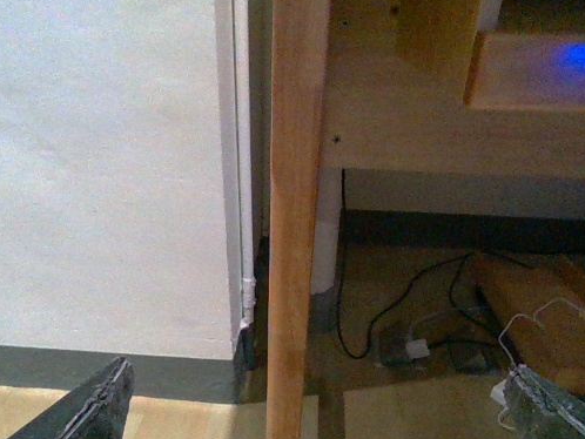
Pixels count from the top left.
fingers to the desk leg how far
A: 0.166 metres B: 0.266 metres C: 0.425 metres D: 0.104 metres
B
